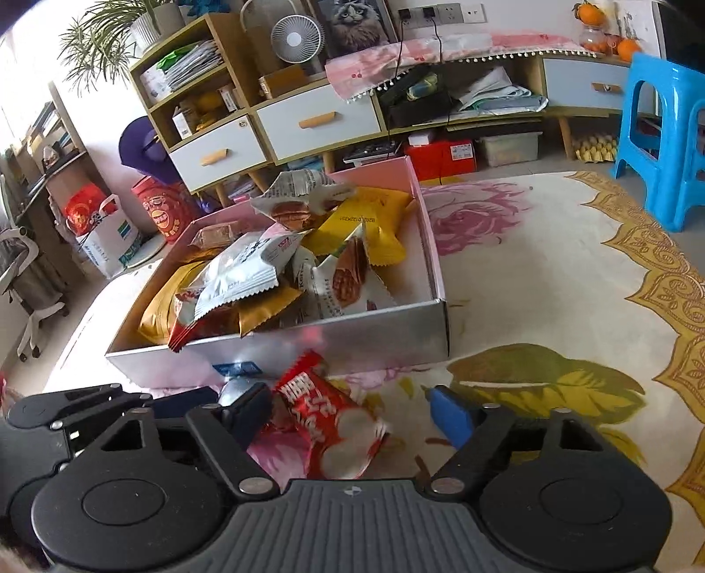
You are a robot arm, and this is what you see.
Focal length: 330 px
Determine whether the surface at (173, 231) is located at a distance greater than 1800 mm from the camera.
No
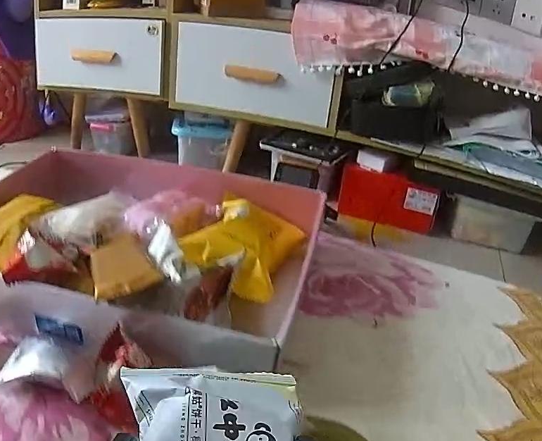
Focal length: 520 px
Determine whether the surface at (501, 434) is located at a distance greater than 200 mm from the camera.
Yes
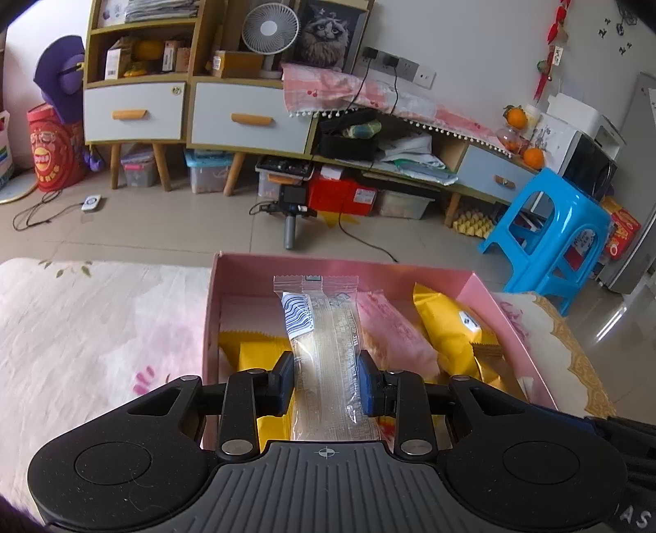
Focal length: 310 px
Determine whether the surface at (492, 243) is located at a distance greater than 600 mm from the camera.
Yes
